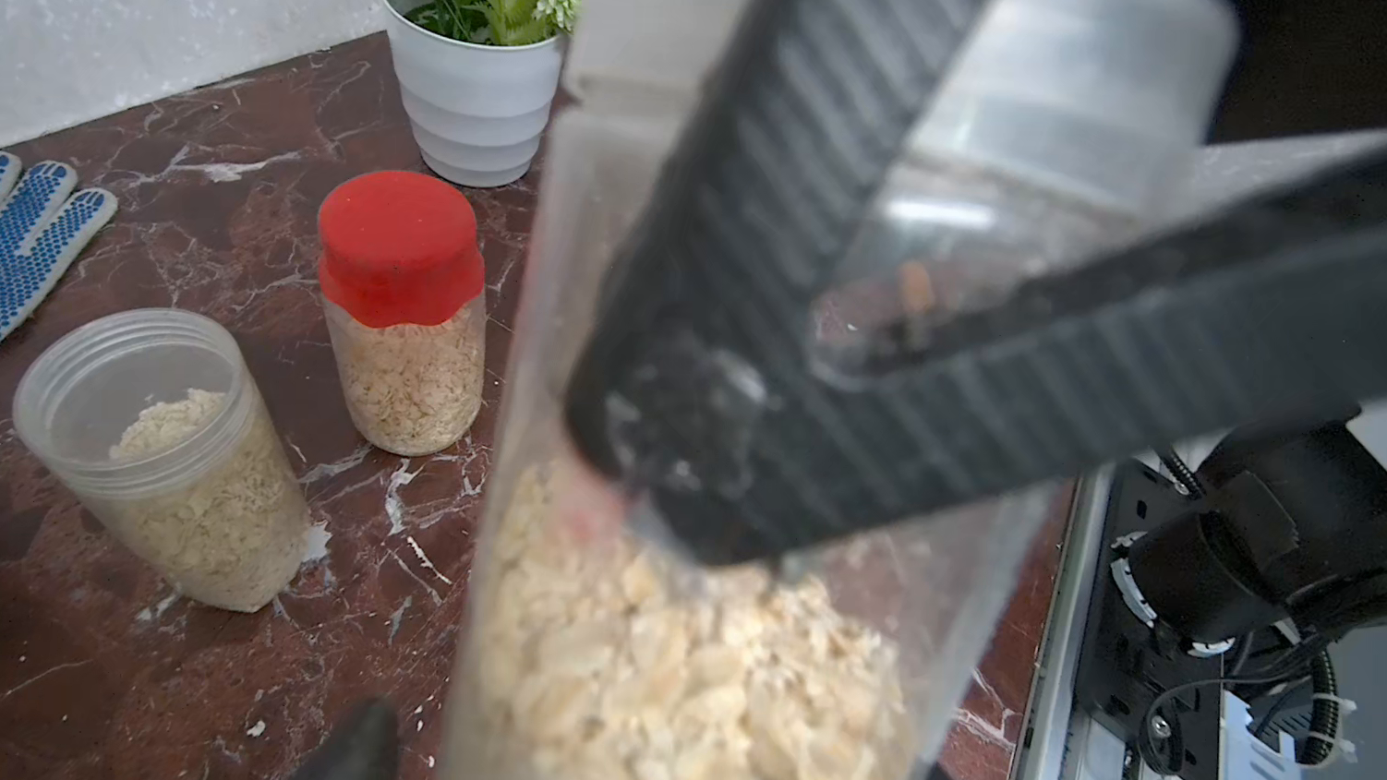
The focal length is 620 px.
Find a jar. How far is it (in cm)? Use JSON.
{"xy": [403, 264], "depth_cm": 25.4}
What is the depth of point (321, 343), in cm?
38.3
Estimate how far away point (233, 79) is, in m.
0.518
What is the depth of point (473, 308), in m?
0.291
